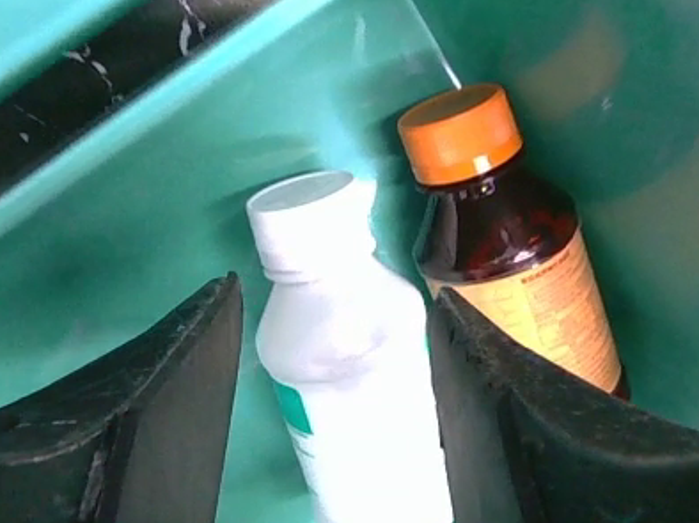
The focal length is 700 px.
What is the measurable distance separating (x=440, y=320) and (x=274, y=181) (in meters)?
0.08

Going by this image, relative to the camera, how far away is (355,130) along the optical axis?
0.20 metres

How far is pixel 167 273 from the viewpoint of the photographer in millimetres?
197

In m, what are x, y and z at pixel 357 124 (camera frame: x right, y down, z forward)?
(0.002, -0.039, 0.196)

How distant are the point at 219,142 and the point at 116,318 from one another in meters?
0.06

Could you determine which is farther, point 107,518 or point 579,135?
point 579,135

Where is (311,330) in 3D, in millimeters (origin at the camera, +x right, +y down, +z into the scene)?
(-9, 17, 172)

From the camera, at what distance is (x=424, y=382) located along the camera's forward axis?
7.02 inches

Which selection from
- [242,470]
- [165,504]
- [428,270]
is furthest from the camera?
[242,470]

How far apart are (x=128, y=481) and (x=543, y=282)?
4.88 inches

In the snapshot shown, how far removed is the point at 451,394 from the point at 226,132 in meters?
0.10

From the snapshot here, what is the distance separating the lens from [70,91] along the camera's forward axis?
17.7cm

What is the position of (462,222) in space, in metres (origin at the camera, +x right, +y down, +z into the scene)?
(0.029, -0.010, 0.177)

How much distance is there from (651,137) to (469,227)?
5.4 cm

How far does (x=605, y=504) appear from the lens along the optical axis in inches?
2.03

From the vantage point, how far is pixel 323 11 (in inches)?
7.23

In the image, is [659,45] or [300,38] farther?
[300,38]

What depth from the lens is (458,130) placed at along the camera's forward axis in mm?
169

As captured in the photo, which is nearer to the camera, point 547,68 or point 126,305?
point 547,68

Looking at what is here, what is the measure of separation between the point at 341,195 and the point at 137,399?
92mm

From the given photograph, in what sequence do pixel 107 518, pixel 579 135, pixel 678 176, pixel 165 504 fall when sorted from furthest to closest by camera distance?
pixel 579 135 → pixel 678 176 → pixel 165 504 → pixel 107 518

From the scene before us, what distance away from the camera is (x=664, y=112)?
123mm

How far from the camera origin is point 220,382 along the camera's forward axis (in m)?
0.13
